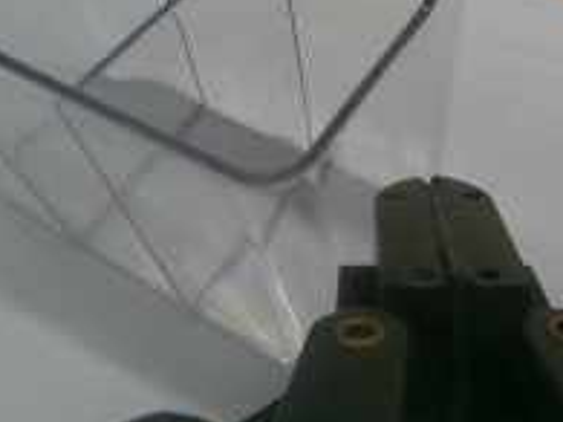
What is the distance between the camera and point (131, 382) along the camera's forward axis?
0.161 meters

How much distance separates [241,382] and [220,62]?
0.112 m

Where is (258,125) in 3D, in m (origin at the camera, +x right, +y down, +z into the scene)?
(-0.007, -0.027, 0.201)

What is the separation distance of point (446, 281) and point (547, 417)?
0.070 ft

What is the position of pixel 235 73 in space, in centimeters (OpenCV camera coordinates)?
(-1.5, -4.6, 21.5)

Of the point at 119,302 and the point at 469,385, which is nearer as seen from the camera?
the point at 469,385

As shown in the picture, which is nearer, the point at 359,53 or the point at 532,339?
the point at 532,339

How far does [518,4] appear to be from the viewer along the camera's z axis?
0.712 ft

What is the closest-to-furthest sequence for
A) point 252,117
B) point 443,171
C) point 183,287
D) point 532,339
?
point 532,339, point 183,287, point 443,171, point 252,117

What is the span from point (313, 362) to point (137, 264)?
0.105m

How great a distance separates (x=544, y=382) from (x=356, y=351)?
20mm

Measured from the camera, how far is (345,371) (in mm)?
65

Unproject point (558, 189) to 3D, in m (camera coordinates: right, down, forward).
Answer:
(0.080, -0.006, 0.173)

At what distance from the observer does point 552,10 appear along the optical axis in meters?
0.214

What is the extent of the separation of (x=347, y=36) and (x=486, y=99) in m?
0.055

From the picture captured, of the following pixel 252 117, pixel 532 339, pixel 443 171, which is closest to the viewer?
pixel 532 339

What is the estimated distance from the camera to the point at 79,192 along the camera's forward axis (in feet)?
0.406

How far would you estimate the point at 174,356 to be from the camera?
0.536 feet

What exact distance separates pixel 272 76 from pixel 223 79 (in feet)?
0.054

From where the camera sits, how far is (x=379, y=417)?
0.058 meters

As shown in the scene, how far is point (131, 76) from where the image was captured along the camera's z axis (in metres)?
0.221

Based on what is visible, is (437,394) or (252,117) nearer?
(437,394)

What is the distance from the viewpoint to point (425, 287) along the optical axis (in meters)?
0.077
